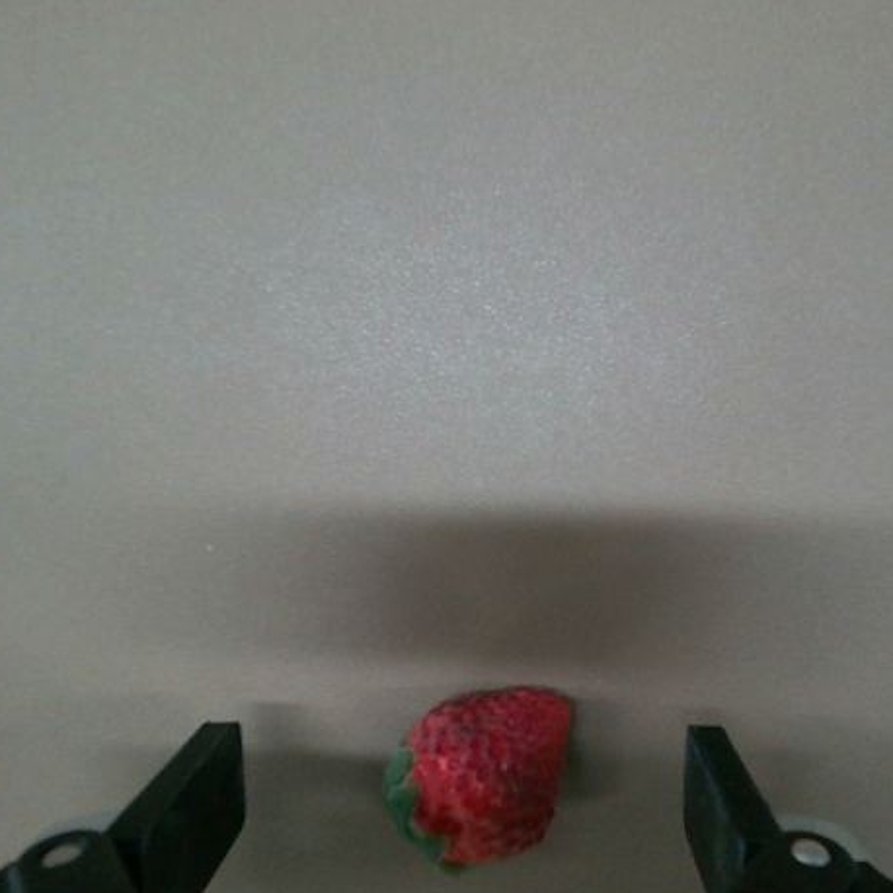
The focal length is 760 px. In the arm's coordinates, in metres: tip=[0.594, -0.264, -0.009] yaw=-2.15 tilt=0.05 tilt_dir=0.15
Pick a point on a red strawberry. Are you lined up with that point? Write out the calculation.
Red strawberry: pixel (474, 778)
Where the gripper would land: (465, 742)
Error right in the image ≈ 0.004 m
Error up in the image ≈ 0.004 m
Image right, in the arm's axes = (cos(yaw), sin(yaw)) = (cos(-2.15), sin(-2.15)) = (-0.547, -0.837)
Image up, in the arm's axes = (-sin(yaw), cos(yaw)) = (0.837, -0.547)
Move = error right · image right + error up · image up = 0.004 · (-0.547, -0.837) + 0.004 · (0.837, -0.547) = (0.001, -0.006) m
Target = tip + move = (0.594, -0.264) + (0.001, -0.006) = (0.595, -0.270) m
Distance to move = √(0.001² + (-0.006)²) = 0.006 m
Lined up (within 0.02 m)? 0.006 < 0.02, so yes
